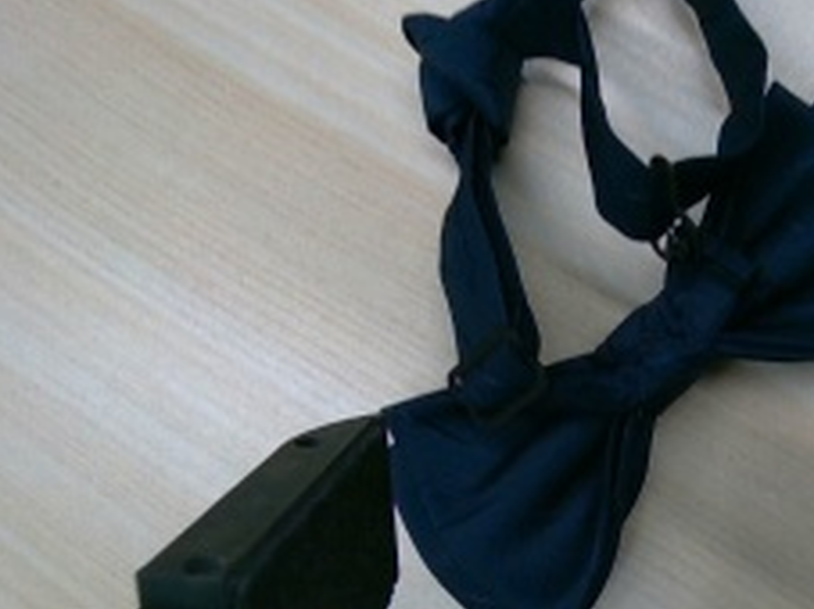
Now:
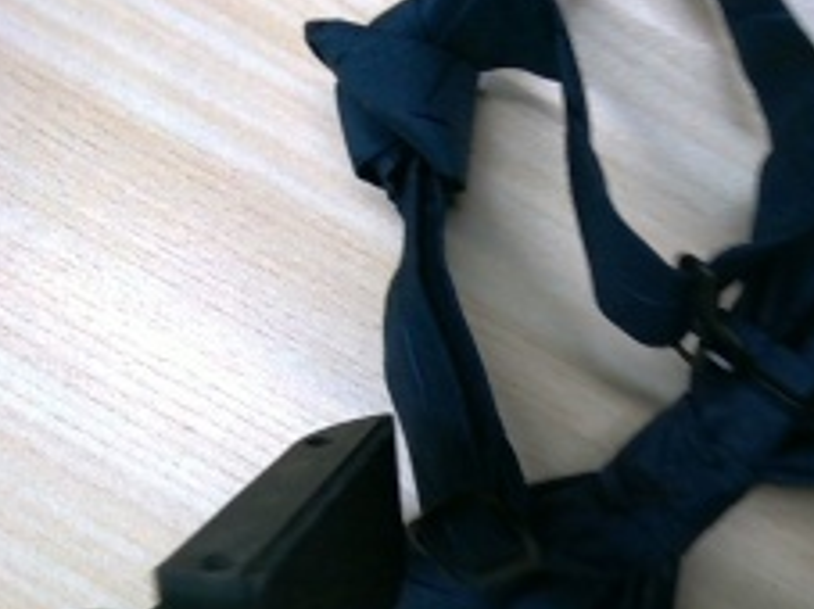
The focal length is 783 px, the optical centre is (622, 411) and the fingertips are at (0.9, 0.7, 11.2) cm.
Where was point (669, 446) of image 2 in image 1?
[647, 320]
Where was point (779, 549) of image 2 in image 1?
[733, 433]
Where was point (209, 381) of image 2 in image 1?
[302, 288]
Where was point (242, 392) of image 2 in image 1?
[326, 297]
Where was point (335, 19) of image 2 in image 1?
[424, 13]
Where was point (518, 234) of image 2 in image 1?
[544, 182]
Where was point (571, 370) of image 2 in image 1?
[578, 284]
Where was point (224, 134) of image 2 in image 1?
[330, 105]
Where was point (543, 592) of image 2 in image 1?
[548, 437]
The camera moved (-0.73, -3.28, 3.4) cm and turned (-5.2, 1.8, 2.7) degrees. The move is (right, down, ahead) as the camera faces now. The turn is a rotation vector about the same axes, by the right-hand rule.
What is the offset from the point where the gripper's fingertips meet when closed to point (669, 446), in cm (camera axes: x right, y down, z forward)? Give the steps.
In image 1: (647, 320)
Lens distortion: small
Without the rotation = (647, 320) rotated by (5.2, -1.8, -2.7) degrees = (617, 247)
Parallax in y = 247 - 446 = -199 px
Pixels from centre = 247 - 411 = -164 px
Depth = (focal length * move down - pixels from centre * move ahead) / parallax = (783 * (-3.28) - (-164) * 3.4) / (-199) = (-2568.24 - (-557.6)) / (-199) = -2010.64 / (-199) = 10.1 cm
Right of the camera = (x - centre x) * depth / focal length = (669 - 622) * 10.1 / 783 = 0.6 cm
Down from the camera = (y - centre y) * depth / focal length = (446 - 411) * 10.1 / 783 = 0.5 cm
From the fingertips = (right, down, depth) - fingertips = (0.6, 0.5, 10.1) - (0.9, 0.7, 11.2) = (-0.3, -0.2, -1.1) cm
Between the fingers? yes
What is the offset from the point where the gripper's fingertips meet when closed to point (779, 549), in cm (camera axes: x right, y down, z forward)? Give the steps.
In image 1: (733, 433)
Lens distortion: small
Without the rotation = (733, 433) rotated by (5.2, -1.8, -2.7) degrees = (707, 357)
Parallax in y = 357 - 549 = -192 px
Pixels from centre = 357 - 411 = -54 px
Depth = (focal length * move down - pixels from centre * move ahead) / parallax = (783 * (-3.28) - (-54) * 3.4) / (-192) = (-2568.24 - (-183.6)) / (-192) = -2384.64 / (-192) = 12.4 cm
Right of the camera = (x - centre x) * depth / focal length = (779 - 622) * 12.4 / 783 = 2.5 cm
Down from the camera = (y - centre y) * depth / focal length = (549 - 411) * 12.4 / 783 = 2.2 cm
From the fingertips = (right, down, depth) - fingertips = (2.5, 2.2, 12.4) - (0.9, 0.7, 11.2) = (1.6, 1.5, 1.2) cm
Between the fingers? no
